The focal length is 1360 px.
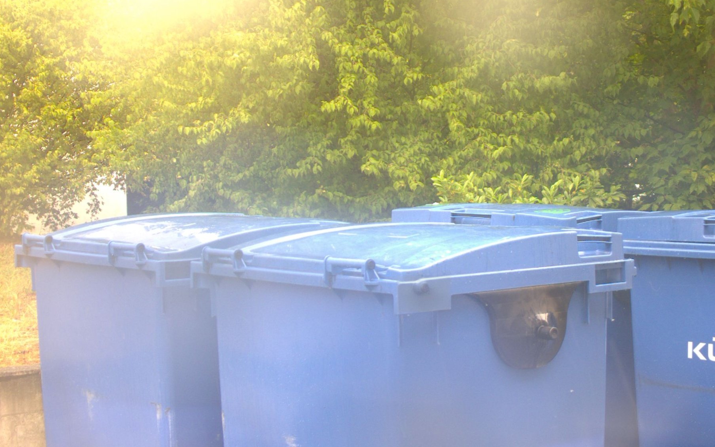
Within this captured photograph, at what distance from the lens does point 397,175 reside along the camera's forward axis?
31.0 feet

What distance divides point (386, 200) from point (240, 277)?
5761 millimetres

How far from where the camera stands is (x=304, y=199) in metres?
10.7

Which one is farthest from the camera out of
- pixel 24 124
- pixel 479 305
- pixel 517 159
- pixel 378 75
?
pixel 24 124

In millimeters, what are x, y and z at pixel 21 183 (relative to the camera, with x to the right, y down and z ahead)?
(-3478, -416, 14042)

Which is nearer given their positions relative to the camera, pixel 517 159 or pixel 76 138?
pixel 517 159

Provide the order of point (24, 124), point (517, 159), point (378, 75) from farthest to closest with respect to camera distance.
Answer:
point (24, 124), point (378, 75), point (517, 159)

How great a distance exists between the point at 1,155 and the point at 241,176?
419cm

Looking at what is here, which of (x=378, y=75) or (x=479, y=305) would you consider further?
(x=378, y=75)

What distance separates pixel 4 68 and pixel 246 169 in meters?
4.84

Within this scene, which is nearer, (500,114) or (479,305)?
(479,305)

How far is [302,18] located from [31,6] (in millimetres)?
6115

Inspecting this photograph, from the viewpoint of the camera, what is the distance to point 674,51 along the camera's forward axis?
10574mm

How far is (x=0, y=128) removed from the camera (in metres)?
14.5

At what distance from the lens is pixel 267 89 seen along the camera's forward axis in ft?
34.8

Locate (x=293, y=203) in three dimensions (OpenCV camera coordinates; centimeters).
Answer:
(-51, -16, 1071)

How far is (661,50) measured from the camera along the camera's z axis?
34.7 ft

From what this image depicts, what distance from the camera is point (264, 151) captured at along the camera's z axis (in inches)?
438

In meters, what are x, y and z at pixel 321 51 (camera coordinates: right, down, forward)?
(-0.26, -1.25, 9.97)

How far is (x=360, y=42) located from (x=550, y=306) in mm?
5990

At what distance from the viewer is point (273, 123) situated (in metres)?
11.0

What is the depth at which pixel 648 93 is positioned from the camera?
10530mm

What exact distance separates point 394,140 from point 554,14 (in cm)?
154
